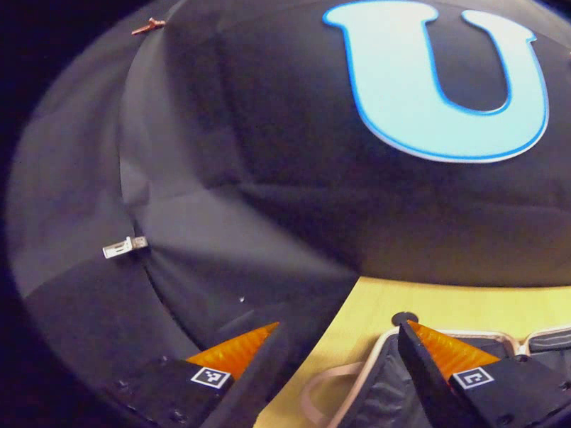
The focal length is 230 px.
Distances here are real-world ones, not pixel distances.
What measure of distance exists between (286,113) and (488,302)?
0.55 metres

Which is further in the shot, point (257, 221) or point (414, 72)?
point (257, 221)

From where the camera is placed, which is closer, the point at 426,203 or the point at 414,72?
the point at 414,72

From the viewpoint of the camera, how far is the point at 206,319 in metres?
0.47

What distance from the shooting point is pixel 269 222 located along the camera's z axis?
1.489ft

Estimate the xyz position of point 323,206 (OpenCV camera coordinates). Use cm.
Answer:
(6.2, -1.4, 37.0)

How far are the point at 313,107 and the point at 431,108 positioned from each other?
151 mm

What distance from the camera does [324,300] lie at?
510 millimetres

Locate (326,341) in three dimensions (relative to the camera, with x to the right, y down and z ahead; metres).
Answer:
(0.060, 0.260, 0.343)

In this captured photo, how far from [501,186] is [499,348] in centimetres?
27.4

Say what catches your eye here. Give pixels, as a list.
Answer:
- suitcase [380, 404]
- metal clip [125, 246]

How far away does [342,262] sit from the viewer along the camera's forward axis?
46.5cm

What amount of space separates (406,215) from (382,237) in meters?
0.07

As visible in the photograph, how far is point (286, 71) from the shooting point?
26.6cm

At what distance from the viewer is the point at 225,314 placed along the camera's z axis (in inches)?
19.15

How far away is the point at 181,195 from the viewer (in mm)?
445

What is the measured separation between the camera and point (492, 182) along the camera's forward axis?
199 millimetres

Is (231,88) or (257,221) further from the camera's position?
(257,221)
